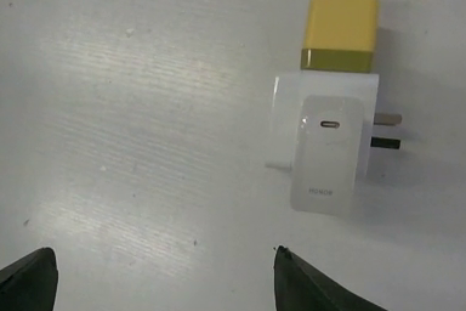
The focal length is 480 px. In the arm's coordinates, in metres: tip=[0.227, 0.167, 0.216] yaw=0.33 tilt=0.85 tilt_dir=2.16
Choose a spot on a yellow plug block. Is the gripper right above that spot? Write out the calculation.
Yellow plug block: pixel (341, 33)
Going straight down, the gripper lands at: (257, 209)
Error right in the image ≈ 0.056 m
Error up in the image ≈ 0.109 m
Image right, in the arm's axes = (cos(yaw), sin(yaw)) = (cos(0.33), sin(0.33)) = (0.946, 0.324)
Image up, in the arm's axes = (-sin(yaw), cos(yaw)) = (-0.324, 0.946)
Move = error right * image right + error up * image up = 0.056 * (0.946, 0.324) + 0.109 * (-0.324, 0.946) = (0.018, 0.121) m
Target = tip + move = (0.227, 0.167) + (0.018, 0.121) = (0.245, 0.288) m
Length of the move = sqrt(0.018^2 + 0.121^2) = 0.122 m
Lined up (within 0.02 m)? 0.122 >= 0.02, so no
